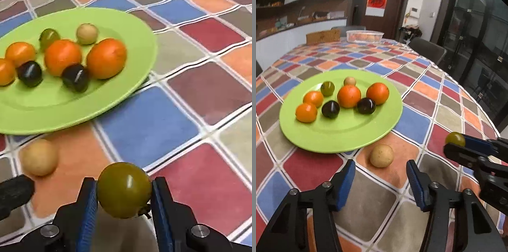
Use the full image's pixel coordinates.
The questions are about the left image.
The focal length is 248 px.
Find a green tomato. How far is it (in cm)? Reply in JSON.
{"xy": [124, 189], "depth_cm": 11.0}
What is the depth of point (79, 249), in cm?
7.2
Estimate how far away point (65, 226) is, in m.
0.082
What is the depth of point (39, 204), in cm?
16.4
